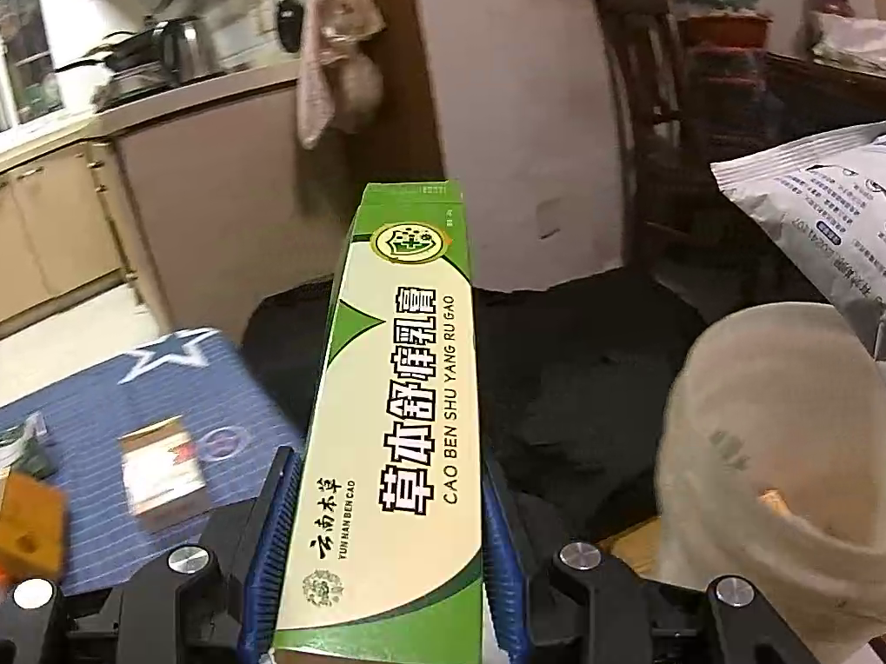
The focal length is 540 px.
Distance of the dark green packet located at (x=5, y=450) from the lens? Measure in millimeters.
393 millimeters
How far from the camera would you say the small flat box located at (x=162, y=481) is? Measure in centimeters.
34.2 centimeters
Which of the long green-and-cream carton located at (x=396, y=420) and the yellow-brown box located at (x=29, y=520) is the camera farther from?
The yellow-brown box
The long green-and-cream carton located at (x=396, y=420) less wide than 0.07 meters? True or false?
True
